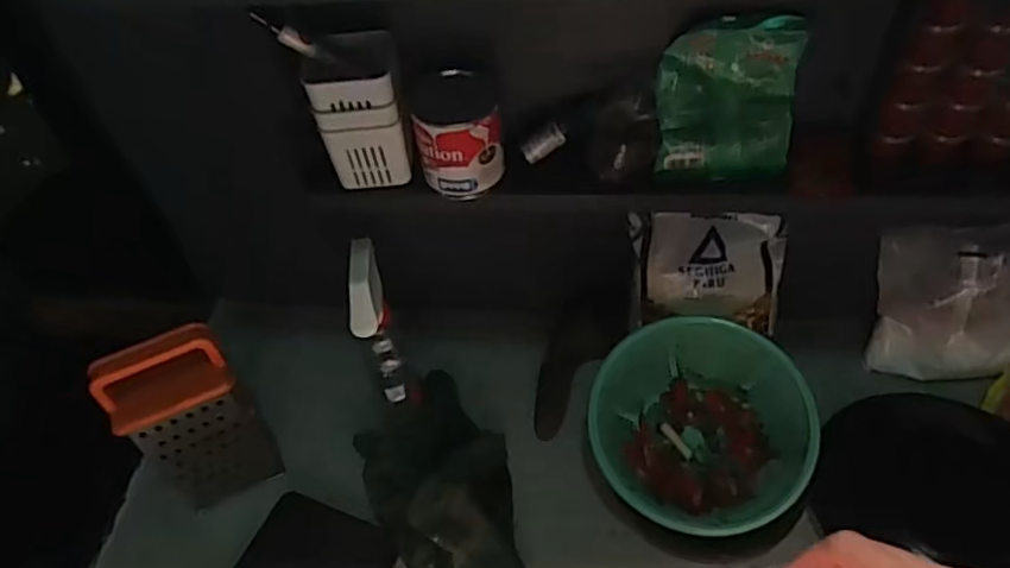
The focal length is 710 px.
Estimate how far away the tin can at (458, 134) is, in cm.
60.3
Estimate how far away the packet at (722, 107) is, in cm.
59.5
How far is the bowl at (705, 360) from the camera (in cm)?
66.4
